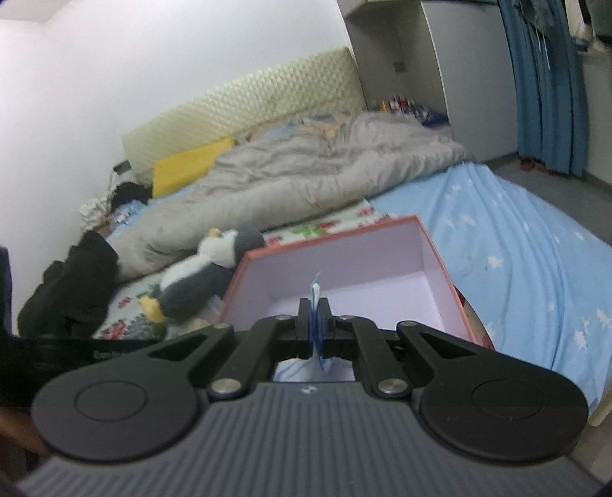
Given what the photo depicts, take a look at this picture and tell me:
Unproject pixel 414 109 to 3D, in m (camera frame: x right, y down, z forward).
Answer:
(0.721, -0.875, 1.752)

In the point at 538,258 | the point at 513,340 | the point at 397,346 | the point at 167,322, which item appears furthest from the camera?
the point at 167,322

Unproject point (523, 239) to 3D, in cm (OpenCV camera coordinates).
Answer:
(41.6, 0.8, 44.4)

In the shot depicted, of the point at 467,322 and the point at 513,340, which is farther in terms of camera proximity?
the point at 513,340

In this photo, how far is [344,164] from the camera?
0.937 meters

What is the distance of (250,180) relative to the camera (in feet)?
3.366

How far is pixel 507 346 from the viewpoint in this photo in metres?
0.300

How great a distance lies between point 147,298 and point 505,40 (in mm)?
2531

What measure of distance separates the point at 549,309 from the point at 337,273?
36.7 centimetres

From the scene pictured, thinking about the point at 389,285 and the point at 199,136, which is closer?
the point at 389,285

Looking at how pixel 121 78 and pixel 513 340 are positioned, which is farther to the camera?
pixel 121 78

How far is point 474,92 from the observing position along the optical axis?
1543 mm

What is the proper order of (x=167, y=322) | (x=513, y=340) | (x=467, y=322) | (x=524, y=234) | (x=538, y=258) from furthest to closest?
(x=167, y=322) > (x=524, y=234) > (x=538, y=258) > (x=513, y=340) > (x=467, y=322)

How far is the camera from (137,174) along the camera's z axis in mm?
1884

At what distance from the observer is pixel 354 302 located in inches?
19.04

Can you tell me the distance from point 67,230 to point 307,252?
1968mm

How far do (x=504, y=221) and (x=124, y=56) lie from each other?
248.6 cm

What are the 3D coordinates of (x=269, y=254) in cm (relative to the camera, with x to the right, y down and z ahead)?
(-7.3, 3.3, 49.9)

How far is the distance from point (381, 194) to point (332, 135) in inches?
21.34

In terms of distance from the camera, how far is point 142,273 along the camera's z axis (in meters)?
0.808

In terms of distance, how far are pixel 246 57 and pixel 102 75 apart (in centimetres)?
119.7

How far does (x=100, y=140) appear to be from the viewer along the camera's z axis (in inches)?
68.54

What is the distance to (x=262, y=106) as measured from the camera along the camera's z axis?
182.2 cm
